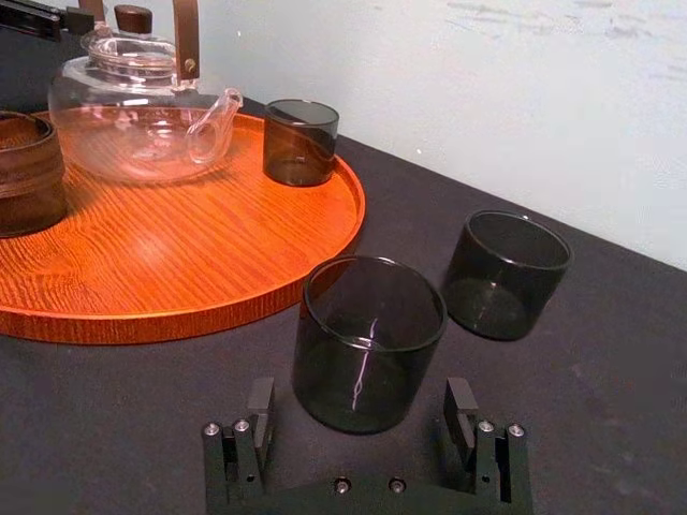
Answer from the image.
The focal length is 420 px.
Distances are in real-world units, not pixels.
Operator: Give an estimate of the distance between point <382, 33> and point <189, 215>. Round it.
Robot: Somewhere around 30 cm.
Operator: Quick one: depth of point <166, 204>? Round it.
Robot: Around 33 cm.
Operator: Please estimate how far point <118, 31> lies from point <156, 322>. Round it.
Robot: I'd say 24 cm.
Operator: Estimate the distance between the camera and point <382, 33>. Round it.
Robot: Maybe 46 cm.
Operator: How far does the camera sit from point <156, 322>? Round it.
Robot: 22 cm.
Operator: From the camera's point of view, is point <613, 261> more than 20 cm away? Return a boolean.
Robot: True
